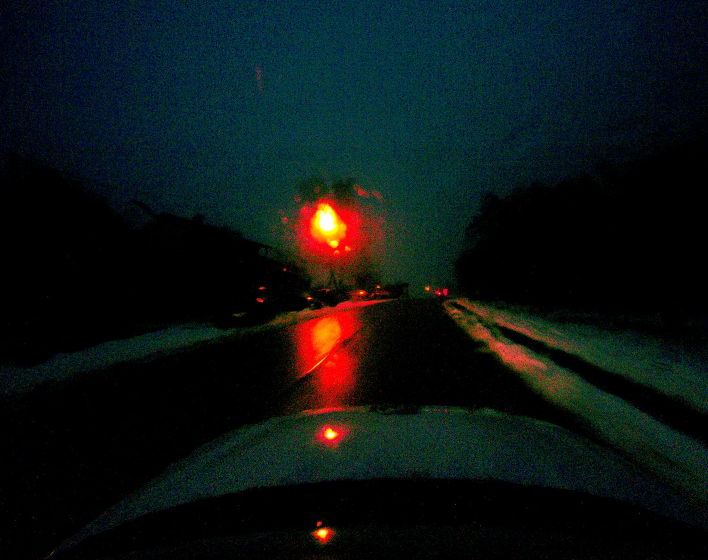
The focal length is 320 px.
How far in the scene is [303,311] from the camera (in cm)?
1880

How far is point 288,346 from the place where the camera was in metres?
8.65

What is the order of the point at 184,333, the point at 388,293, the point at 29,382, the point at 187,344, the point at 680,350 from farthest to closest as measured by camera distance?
the point at 388,293 > the point at 184,333 > the point at 187,344 > the point at 680,350 > the point at 29,382

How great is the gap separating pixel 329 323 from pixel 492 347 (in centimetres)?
833

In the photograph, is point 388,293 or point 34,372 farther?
point 388,293

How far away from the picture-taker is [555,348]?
6501mm

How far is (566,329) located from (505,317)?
3504 mm

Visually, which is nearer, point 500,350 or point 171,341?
point 500,350

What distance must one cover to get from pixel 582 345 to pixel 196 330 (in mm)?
10440

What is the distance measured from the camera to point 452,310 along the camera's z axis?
16.2 meters

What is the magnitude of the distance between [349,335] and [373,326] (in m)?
2.64

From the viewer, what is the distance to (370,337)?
9.53 m

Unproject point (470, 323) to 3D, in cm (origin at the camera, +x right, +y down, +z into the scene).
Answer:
(408, 152, 1089)

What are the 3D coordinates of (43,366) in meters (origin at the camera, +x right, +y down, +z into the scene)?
(-5.32, 1.48, 6.23)

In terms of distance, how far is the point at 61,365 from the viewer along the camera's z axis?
6.32m

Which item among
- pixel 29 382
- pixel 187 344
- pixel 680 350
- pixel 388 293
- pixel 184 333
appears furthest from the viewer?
pixel 388 293

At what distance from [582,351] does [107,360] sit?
29.8ft

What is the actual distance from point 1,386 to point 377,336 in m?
7.48

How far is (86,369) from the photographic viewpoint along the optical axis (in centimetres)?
610

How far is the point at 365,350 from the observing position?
7562 mm

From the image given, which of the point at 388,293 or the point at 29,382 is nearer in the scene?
the point at 29,382

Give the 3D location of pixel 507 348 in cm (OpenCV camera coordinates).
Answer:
(321, 141, 640)

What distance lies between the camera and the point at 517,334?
8670mm
